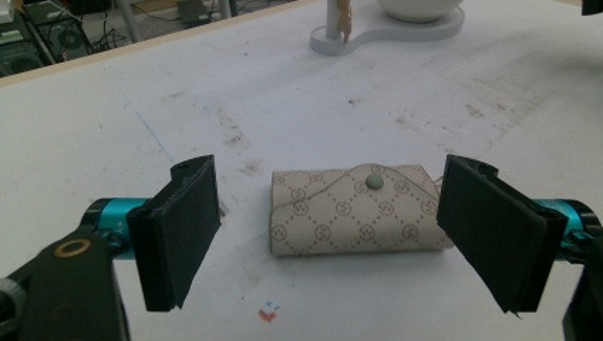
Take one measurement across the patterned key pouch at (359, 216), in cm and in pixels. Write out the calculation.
Real span ≈ 5.1 cm
Opposite edges: (358, 167), (361, 252)
Span in pixels = √((361 − 358)² + (252 − 167)²) = 85 px
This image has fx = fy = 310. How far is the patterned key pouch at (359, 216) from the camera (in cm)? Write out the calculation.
Depth = focal length × real span / span in pixels = 310 × 5.1 / 85 = 18.6 cm
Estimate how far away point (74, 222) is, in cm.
20.2
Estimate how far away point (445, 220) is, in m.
0.104
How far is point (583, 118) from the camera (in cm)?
28.7
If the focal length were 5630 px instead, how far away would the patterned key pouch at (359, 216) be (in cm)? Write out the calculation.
Depth = focal length × real span / span in pixels = 5630 × 5.1 / 85 = 337.8 cm
